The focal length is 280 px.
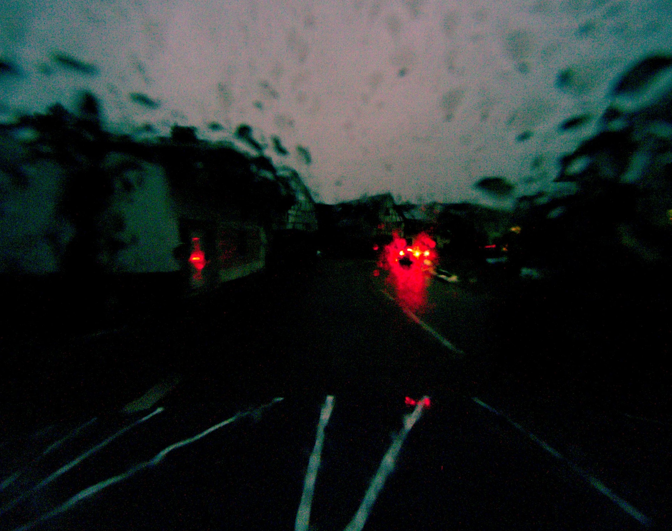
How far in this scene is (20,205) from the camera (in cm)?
664

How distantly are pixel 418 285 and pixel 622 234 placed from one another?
18879 mm

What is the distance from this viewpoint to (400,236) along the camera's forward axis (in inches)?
1614

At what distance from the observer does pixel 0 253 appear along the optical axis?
661cm

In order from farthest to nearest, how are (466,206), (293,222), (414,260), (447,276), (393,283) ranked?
(466,206), (293,222), (414,260), (447,276), (393,283)

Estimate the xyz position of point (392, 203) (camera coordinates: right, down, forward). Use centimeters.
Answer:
(795, -874, 3968)

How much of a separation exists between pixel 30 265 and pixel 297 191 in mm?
28447

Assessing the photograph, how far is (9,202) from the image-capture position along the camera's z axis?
6.58 meters

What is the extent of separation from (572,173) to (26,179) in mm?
33144

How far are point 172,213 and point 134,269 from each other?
193 cm

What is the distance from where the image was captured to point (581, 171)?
23.4 meters

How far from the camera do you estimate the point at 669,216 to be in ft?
60.2

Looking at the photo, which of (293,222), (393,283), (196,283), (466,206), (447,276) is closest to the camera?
(196,283)

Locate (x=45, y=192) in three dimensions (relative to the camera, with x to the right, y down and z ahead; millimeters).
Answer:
(-7174, -1796, 6776)

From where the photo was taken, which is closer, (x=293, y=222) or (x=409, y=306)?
(x=409, y=306)

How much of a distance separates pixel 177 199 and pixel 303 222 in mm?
26066

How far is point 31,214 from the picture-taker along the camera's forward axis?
22.1 ft

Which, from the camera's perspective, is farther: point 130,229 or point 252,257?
point 252,257

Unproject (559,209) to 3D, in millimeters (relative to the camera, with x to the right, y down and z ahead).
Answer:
(24561, -6184, 31328)

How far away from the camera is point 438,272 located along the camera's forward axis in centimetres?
1706

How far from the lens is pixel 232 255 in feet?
39.7

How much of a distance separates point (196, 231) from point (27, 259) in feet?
13.3

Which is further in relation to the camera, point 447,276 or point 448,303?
point 447,276
